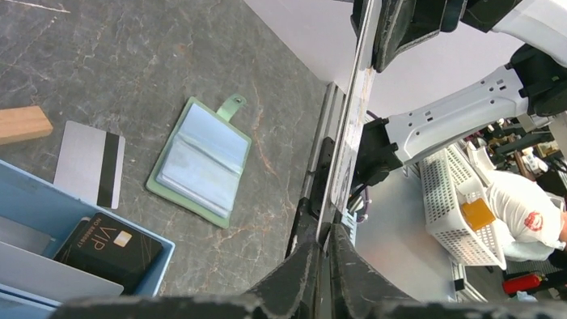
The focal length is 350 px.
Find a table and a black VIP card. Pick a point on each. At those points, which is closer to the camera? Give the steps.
Table: at (264, 95), depth ~ 60.6 cm
Black VIP card: at (111, 244), depth ~ 26.4 cm
Compare the depths: 26.4 < 60.6
Closer: black VIP card
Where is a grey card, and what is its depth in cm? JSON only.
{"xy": [45, 273], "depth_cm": 24.1}
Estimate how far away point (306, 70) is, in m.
0.761
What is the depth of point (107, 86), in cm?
38.7
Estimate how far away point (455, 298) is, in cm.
84.8
